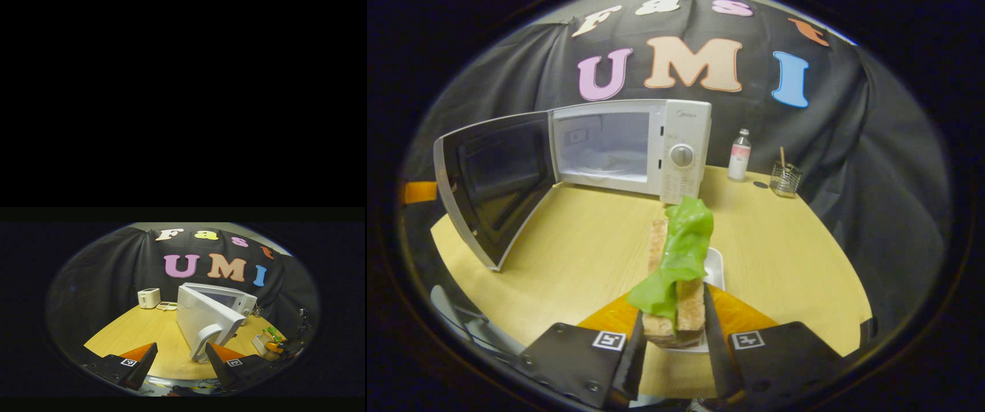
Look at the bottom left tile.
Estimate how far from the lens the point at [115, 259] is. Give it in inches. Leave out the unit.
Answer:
18.2
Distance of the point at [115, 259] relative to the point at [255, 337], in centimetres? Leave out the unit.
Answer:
109.3
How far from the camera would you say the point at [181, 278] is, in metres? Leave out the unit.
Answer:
0.719
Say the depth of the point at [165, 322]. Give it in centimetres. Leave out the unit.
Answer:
47.8
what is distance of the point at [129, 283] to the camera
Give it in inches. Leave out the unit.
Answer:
27.8
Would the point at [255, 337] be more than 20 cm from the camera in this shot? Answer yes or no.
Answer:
Yes.
